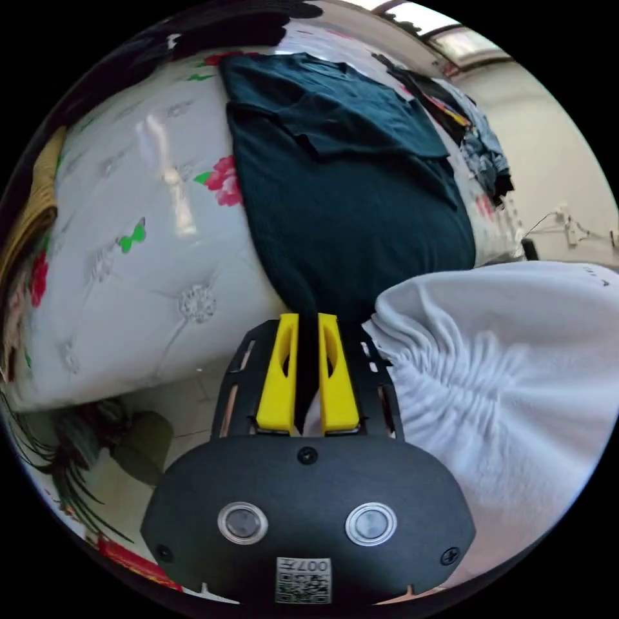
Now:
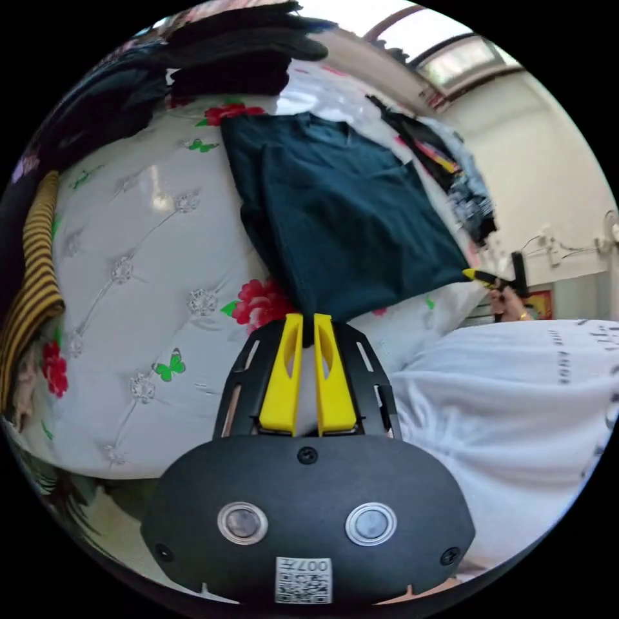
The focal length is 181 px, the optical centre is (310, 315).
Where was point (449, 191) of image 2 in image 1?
[461, 143]
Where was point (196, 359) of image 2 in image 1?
[158, 226]
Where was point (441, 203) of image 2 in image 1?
[452, 150]
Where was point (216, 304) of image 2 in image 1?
[190, 176]
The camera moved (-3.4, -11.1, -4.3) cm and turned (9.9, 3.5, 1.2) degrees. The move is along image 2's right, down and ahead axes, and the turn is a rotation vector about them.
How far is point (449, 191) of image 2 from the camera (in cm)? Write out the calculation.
In image 1: (461, 143)
Lens distortion: too large to triangulate
Depth by eye ≈ 57.1 cm
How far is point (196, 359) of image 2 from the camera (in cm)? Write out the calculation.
In image 1: (158, 226)
Lens distortion: too large to triangulate
Depth by eye ≈ 17.5 cm
